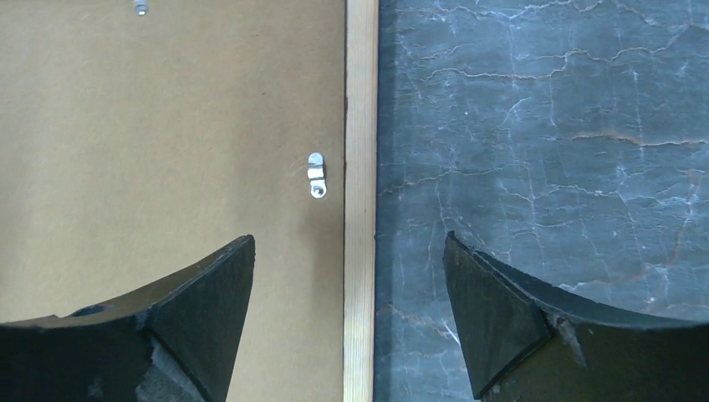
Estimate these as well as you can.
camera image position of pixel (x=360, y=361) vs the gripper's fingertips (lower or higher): Lower
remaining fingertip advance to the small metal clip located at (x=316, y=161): 5.8 centimetres
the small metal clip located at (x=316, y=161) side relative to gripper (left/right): Left
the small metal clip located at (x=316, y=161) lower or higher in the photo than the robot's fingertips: Higher
